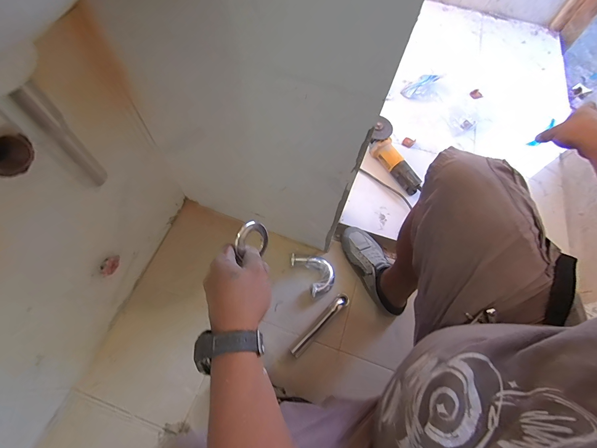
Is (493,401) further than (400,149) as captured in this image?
No

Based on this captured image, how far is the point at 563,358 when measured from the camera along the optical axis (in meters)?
0.234

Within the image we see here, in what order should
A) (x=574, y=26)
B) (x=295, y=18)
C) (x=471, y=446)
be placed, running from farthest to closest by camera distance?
1. (x=574, y=26)
2. (x=295, y=18)
3. (x=471, y=446)

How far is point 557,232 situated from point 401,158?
577 mm

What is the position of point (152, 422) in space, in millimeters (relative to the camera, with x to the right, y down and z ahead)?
(-347, 470, 683)

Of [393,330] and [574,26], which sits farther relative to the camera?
[574,26]

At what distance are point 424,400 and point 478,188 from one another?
297 millimetres

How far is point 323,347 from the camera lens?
77.0 cm

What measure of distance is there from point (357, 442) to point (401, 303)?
43.5 cm

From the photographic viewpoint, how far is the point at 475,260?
41.2cm

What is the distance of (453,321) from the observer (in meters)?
0.432

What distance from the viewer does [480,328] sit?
0.350 meters

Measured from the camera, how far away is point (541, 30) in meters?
1.404

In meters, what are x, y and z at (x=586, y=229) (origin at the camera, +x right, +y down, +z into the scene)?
(0.859, 0.018, 0.858)

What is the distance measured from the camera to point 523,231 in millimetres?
396

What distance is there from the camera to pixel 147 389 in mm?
708

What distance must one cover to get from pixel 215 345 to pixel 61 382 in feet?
2.122

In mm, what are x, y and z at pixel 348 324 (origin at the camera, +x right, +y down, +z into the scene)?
(138, 279, 800)

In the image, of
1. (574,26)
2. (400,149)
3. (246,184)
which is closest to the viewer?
(246,184)

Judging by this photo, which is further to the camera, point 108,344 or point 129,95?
point 108,344

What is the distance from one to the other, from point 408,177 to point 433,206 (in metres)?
0.497

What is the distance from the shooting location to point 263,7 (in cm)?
33.2

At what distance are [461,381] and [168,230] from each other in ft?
2.718
